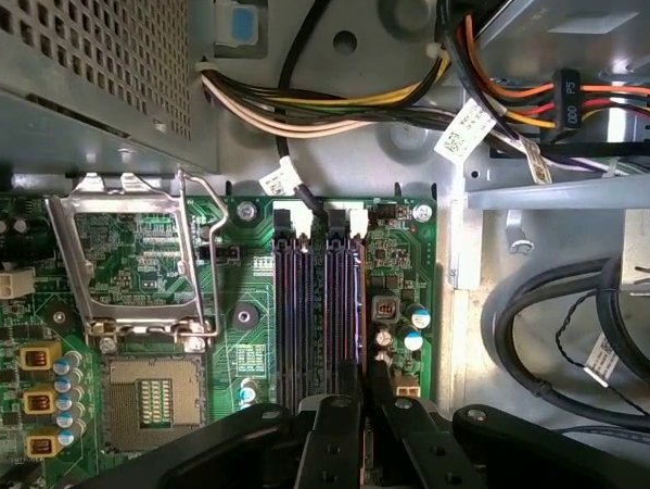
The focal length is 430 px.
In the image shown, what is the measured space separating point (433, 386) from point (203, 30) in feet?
0.58

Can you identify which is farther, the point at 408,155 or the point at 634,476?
the point at 408,155

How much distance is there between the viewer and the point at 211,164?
170mm

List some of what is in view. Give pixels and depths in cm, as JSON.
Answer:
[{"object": "ram", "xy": [364, 353], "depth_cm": 16.2}, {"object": "empty CPU socket", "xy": [154, 403], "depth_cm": 17.9}]

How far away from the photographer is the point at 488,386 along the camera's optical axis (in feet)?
0.66

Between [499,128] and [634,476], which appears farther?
[499,128]

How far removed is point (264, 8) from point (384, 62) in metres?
0.05

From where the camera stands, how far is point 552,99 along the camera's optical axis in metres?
0.15

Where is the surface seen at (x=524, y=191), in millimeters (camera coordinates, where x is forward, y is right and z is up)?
(131, 61, 16)

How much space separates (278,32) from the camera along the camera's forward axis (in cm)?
17.9

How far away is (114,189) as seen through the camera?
14.6 cm

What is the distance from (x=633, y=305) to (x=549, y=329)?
1.60 inches

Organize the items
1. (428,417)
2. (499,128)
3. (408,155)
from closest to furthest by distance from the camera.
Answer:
(428,417)
(499,128)
(408,155)

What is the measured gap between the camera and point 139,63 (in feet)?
0.33

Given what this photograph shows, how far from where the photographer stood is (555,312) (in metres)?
0.20

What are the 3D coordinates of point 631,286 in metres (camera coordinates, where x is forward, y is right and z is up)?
(0.141, 0.103, -0.014)

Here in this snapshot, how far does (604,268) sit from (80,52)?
0.19 meters

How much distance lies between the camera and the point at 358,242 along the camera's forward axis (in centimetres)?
16.5
